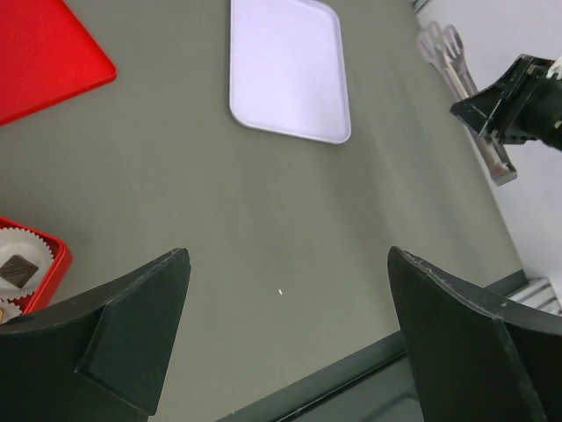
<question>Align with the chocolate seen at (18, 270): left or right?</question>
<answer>Left.</answer>
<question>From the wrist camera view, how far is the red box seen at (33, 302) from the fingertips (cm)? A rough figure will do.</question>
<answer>30 cm.</answer>
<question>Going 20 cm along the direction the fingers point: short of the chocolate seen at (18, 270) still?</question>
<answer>No.</answer>
